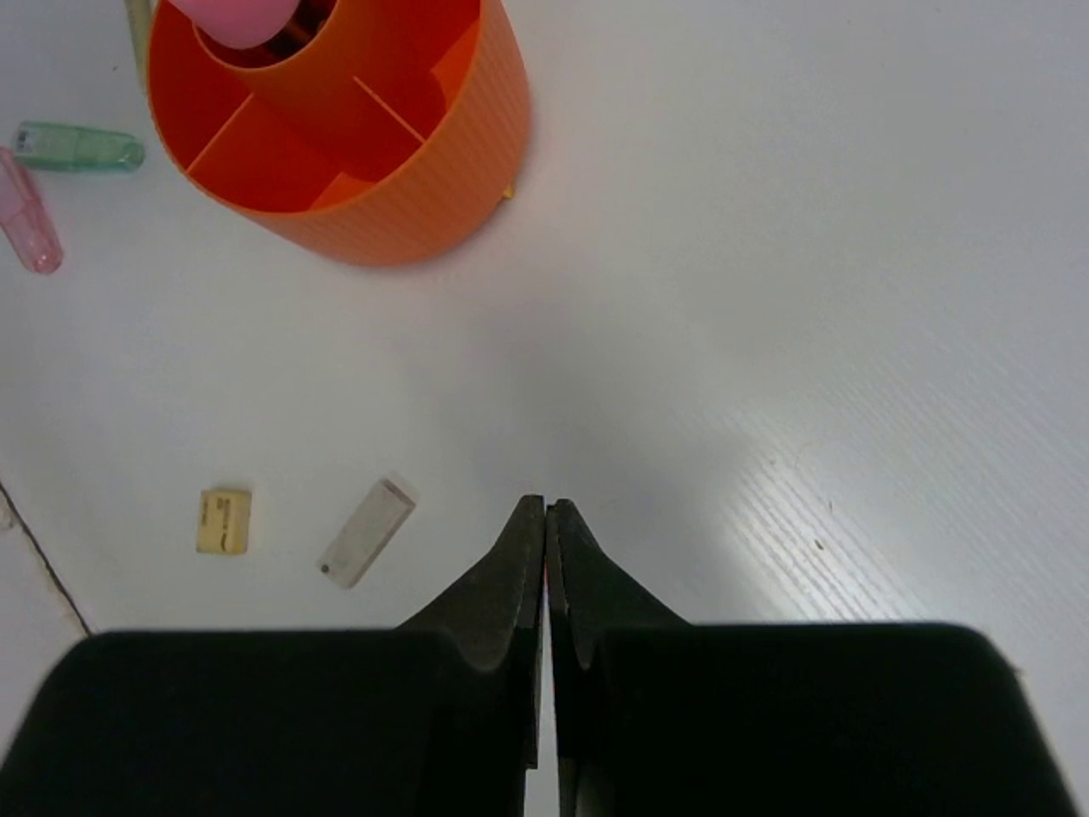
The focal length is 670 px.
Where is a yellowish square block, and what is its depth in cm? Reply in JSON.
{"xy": [225, 509], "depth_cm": 34.5}
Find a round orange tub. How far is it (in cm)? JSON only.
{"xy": [371, 145], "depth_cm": 28.3}
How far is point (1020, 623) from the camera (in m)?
0.27
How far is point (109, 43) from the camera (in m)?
0.40
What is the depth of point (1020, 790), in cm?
2.9
